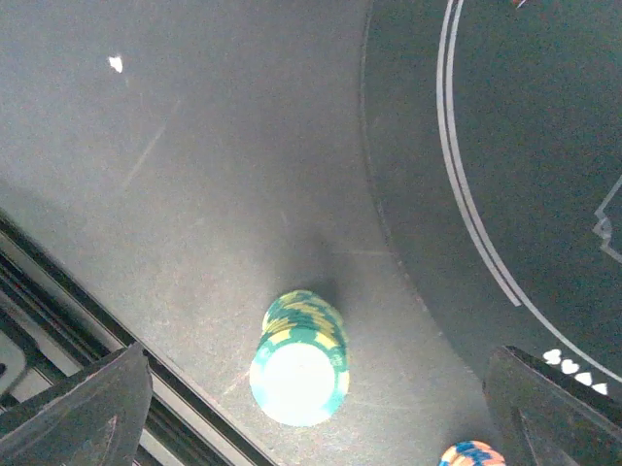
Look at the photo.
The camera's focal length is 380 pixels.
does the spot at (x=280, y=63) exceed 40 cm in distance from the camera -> Nope.
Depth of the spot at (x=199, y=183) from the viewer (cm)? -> Approx. 22.3 cm.
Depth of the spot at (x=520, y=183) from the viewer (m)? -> Approx. 0.218 m.
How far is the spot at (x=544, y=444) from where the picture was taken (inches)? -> Approx. 3.1 in.
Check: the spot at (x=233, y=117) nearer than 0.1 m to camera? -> Nope.
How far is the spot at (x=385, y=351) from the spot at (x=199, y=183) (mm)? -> Approx. 146 mm.
